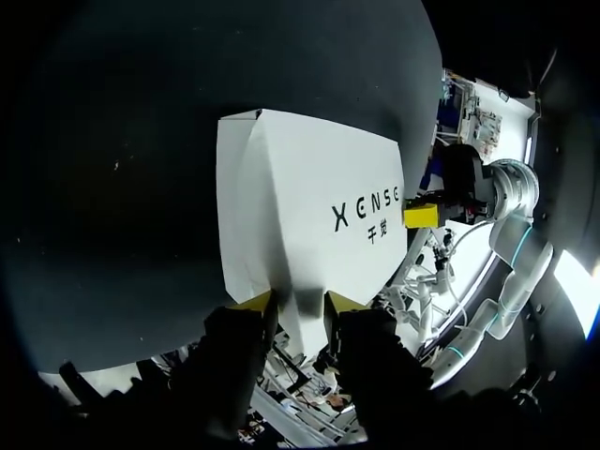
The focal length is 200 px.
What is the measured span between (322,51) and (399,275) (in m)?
1.700

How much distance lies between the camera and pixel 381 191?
7.07 inches

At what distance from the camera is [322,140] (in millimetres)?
112

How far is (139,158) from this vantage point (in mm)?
77

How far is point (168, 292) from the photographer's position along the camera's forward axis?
0.399 ft

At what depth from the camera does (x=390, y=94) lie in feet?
0.738

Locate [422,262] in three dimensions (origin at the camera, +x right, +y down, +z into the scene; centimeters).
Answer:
(260.2, 91.8, 363.1)

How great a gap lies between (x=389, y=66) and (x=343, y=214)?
24.2cm

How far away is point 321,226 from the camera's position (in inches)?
4.63

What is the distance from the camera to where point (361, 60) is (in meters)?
0.157

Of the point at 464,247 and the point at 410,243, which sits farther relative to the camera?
the point at 464,247

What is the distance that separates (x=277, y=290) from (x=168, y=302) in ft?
0.321

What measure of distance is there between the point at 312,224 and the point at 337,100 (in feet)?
0.430

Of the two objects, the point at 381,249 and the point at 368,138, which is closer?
the point at 368,138

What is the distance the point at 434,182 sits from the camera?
3.634 meters

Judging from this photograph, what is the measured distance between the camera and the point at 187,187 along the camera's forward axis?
10.7 centimetres

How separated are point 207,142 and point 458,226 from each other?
4.710 m

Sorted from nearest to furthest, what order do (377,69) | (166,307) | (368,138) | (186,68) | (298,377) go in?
1. (186,68)
2. (166,307)
3. (368,138)
4. (377,69)
5. (298,377)

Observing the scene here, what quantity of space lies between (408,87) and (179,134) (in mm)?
366

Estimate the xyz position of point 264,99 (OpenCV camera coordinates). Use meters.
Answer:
(-0.025, -0.083, 0.116)

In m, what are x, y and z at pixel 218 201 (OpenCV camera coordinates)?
(-0.054, -0.013, 0.122)

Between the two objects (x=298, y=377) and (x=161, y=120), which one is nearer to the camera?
(x=161, y=120)

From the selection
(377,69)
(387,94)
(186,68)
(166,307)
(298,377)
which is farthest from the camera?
(298,377)
